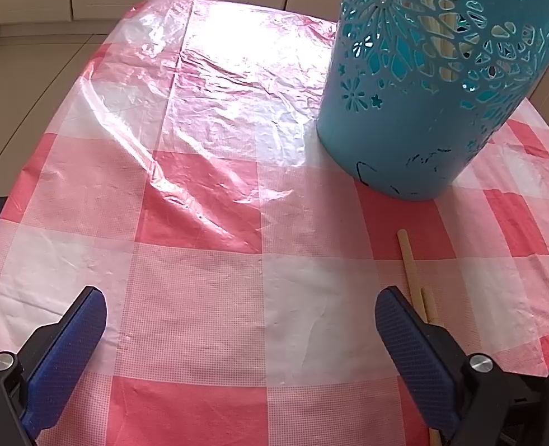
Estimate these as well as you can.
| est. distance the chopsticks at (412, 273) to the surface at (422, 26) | 4 inches. |
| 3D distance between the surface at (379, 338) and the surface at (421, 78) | 4 inches. |
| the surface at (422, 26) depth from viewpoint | 4 inches. |
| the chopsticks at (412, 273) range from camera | 6 inches. |
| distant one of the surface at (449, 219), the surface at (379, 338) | The surface at (449, 219). |
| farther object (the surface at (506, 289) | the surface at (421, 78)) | The surface at (506, 289). |
